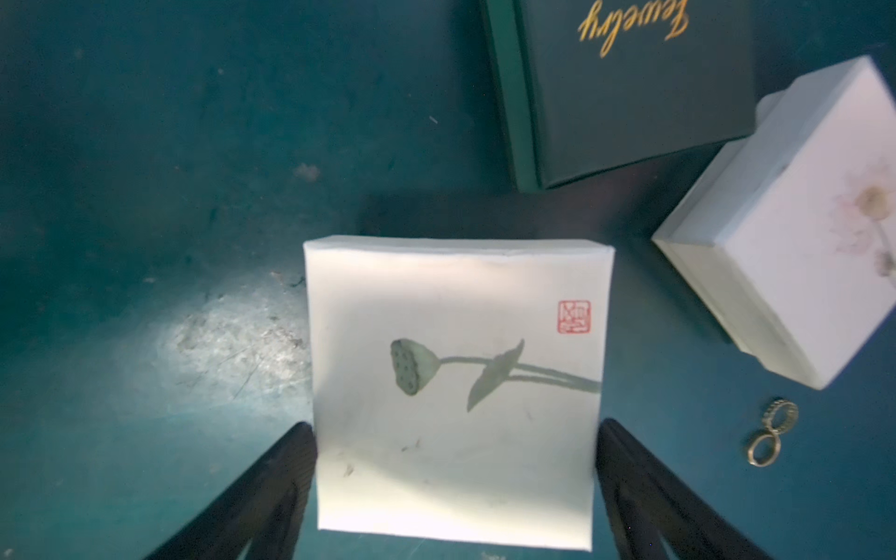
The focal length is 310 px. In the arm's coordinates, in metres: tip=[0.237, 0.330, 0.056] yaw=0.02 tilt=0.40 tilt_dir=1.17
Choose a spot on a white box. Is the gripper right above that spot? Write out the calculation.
White box: at (458, 450)
Where the gripper would land: (448, 449)
Offset right in the picture ≈ 0.002 m
Offset up in the picture ≈ 0.001 m
Picture right, in the arm's axes = (cos(yaw), sin(yaw)) = (cos(0.02), sin(0.02)) = (1.000, 0.020)
Picture up, in the arm's axes = (-sin(yaw), cos(yaw)) = (-0.020, 1.000)
Move = offset right * picture right + offset up * picture up = 0.002 * (1.000, 0.020) + 0.001 * (-0.020, 1.000) = (0.002, 0.001) m
Target = tip + move = (0.237, 0.330) + (0.002, 0.001) = (0.239, 0.331) m
Length of the move = sqrt(0.002^2 + 0.001^2) = 0.002 m
Lined up (within 0.02 m)? 0.002 < 0.02, so yes
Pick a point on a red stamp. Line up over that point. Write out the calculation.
Red stamp: at (574, 316)
Where the gripper would land: (448, 449)
Offset right in the picture ≈ 0.034 m
Offset up in the picture ≈ 0.039 m
Picture right, in the arm's axes = (cos(yaw), sin(yaw)) = (cos(0.02), sin(0.02)) = (1.000, 0.020)
Picture up, in the arm's axes = (-sin(yaw), cos(yaw)) = (-0.020, 1.000)
Move = offset right * picture right + offset up * picture up = 0.034 * (1.000, 0.020) + 0.039 * (-0.020, 1.000) = (0.033, 0.040) m
Target = tip + move = (0.237, 0.330) + (0.033, 0.040) = (0.270, 0.370) m
Length of the move = sqrt(0.033^2 + 0.040^2) = 0.052 m
Lined up already (within 0.02 m)? 0.052 >= 0.02, so no
